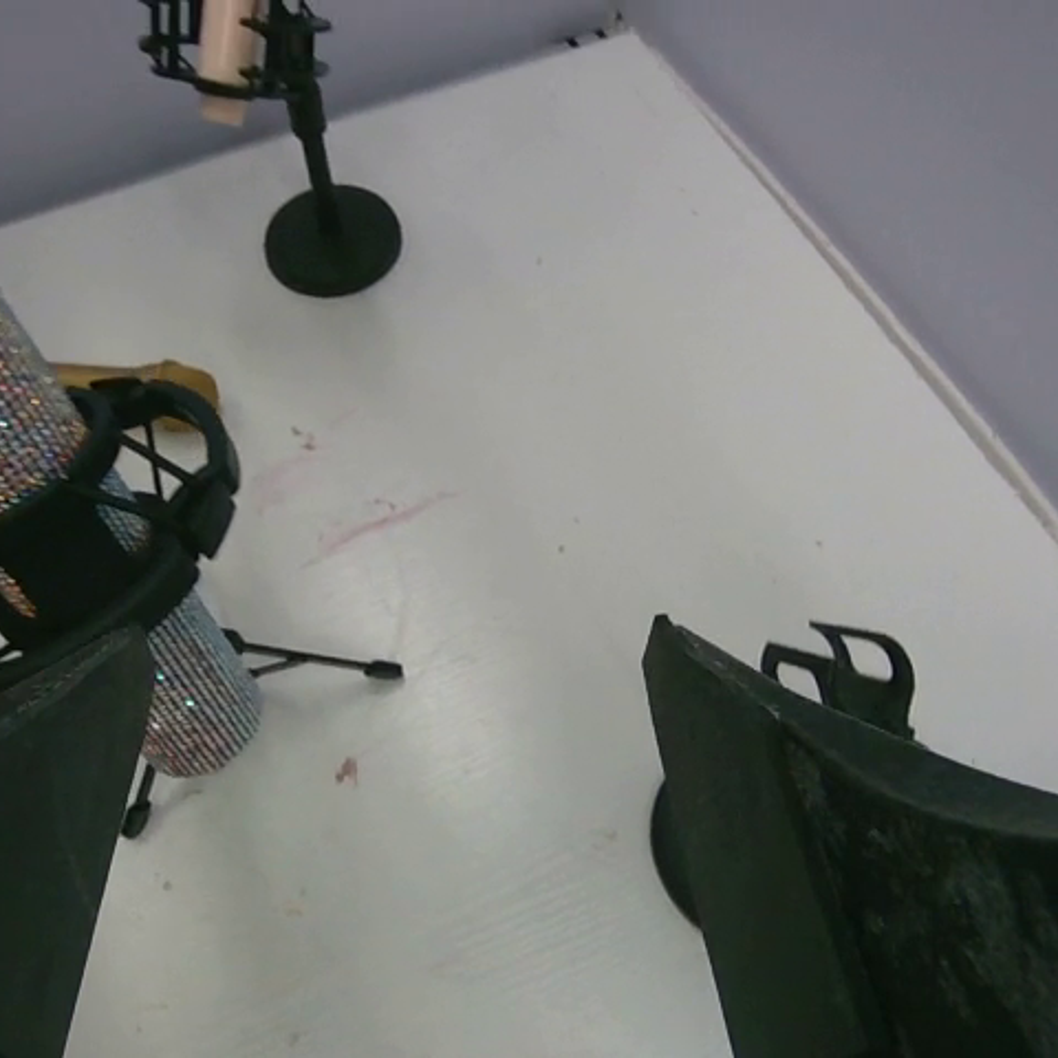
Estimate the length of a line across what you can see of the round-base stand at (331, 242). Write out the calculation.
True size ≈ 10.6 cm
Opposite edges: (268, 256), (400, 228)
Apparent size = √((400 - 268)² + (256 - 228)²) = 135 px
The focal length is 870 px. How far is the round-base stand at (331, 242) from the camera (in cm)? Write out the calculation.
Depth = focal length × true size / apparent size = 870 × 10.6 / 135 = 68.3 cm
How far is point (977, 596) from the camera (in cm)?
53.7
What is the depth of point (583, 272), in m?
0.67
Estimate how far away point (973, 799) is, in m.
0.07
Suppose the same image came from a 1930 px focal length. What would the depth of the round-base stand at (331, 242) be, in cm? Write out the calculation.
Depth = focal length × true size / apparent size = 1930 × 10.6 / 135 = 151.5 cm
